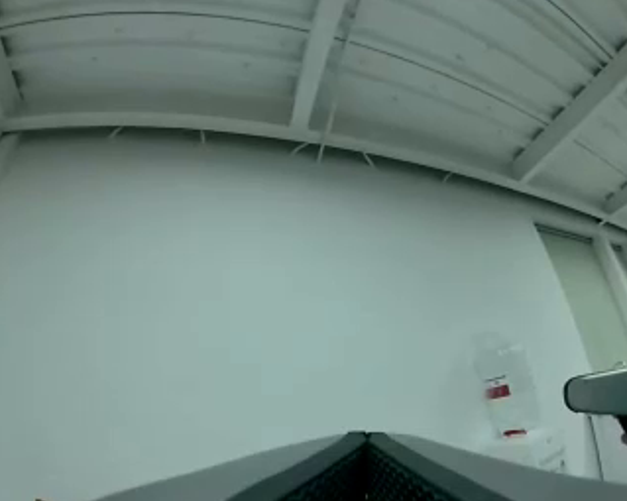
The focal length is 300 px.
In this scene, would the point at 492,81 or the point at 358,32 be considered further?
the point at 492,81

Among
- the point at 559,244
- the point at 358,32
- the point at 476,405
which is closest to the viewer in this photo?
the point at 476,405

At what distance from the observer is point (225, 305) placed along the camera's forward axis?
1.272 meters

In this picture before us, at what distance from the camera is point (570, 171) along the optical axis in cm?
223.3

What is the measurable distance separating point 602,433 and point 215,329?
241.7 centimetres

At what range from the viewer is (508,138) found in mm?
1986

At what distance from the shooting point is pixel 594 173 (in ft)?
7.277

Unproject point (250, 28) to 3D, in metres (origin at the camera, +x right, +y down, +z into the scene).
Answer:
(-0.344, -1.136, 1.381)

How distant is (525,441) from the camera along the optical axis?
0.940 metres

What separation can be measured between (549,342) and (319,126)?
2060 millimetres

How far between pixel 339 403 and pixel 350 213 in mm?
1051

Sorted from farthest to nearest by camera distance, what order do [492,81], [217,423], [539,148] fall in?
[539,148] > [492,81] > [217,423]

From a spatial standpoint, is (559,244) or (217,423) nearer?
(217,423)

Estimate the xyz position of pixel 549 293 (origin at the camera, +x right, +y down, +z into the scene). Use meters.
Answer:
(1.771, 0.279, 1.807)

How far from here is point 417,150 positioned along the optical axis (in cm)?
191.9

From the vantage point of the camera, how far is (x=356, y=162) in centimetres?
199.2

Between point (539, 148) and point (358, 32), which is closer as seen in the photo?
point (358, 32)

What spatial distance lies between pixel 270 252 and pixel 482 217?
1618mm

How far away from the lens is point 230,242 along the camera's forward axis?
1448 mm

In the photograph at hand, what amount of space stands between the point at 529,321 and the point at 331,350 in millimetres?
1400

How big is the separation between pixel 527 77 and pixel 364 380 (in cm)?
212.5

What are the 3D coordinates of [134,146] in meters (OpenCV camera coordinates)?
(-1.060, -0.633, 1.659)

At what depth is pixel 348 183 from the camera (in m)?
1.855
